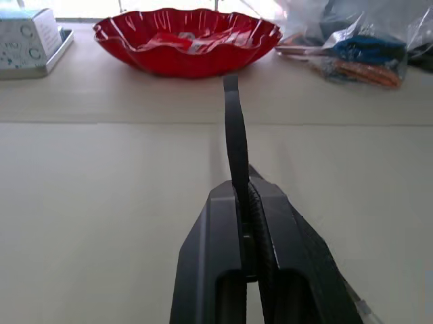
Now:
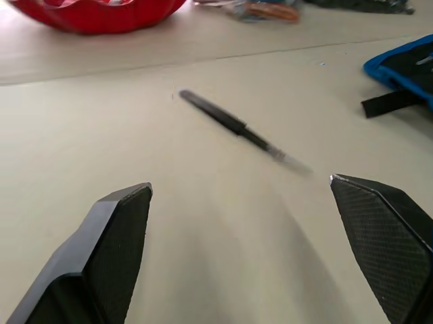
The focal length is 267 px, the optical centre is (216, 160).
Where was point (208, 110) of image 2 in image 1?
hidden
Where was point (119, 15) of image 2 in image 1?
[195, 62]
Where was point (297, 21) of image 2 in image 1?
[397, 88]
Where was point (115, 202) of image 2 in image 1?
on the gripper
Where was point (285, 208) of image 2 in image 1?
out of view
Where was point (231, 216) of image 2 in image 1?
out of view
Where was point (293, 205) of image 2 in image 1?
out of view
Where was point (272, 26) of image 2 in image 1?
[365, 91]
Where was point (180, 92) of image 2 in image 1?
hidden
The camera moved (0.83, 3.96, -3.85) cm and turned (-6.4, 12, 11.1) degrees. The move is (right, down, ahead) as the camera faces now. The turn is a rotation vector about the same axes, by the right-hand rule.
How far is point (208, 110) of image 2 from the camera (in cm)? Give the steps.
In image 1: hidden, so can't triangulate
Estimated depth ≈ 20.0 cm
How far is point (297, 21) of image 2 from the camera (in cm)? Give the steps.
In image 1: (397, 88)
Lens distortion: small
With the camera's turn undone = (397, 88) rotated by (6.4, -12, -11.1) degrees = (312, 38)
Disparity in y = 38 - 21 = 17 px
Pixels from centre = 38 - 160 = -122 px
Depth = (focal length × move down - pixels from centre × move ahead) / disparity = (267 × 3.96 - (-122) × (-3.85)) / 17 = (1057.32 - 469.7) / 17 = 587.62 / 17 = 34.6 cm
